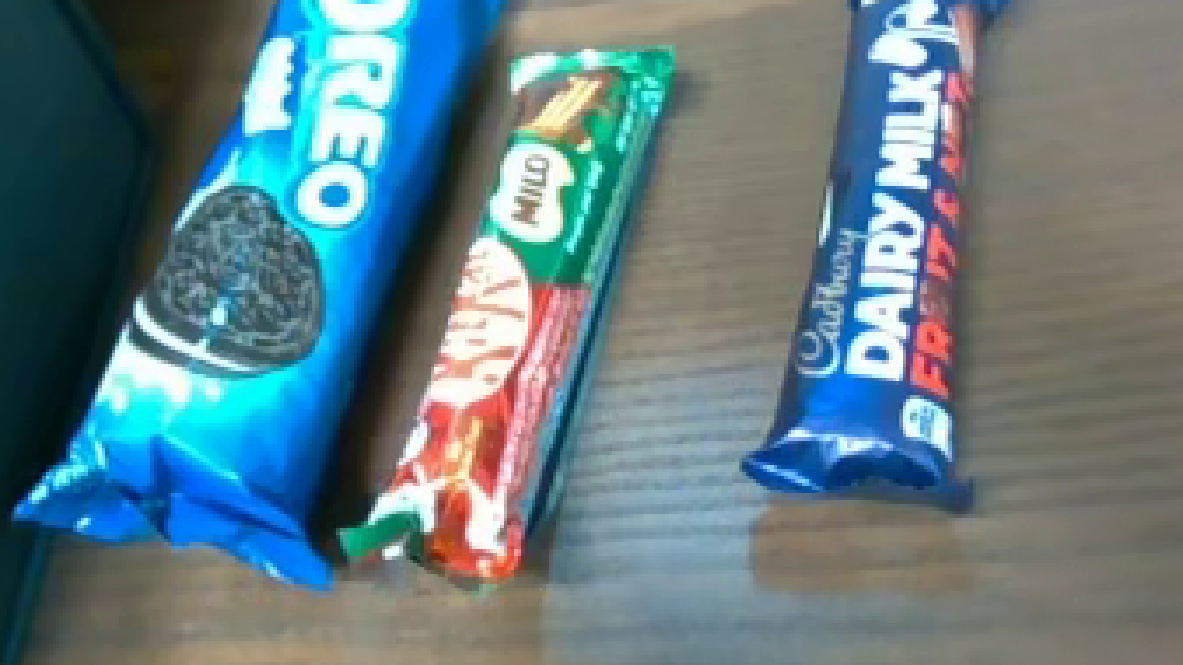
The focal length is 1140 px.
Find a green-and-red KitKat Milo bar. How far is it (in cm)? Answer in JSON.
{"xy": [467, 502], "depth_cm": 19.5}
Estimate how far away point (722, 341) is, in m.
0.232
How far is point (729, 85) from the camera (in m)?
0.269
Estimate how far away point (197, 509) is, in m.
0.198
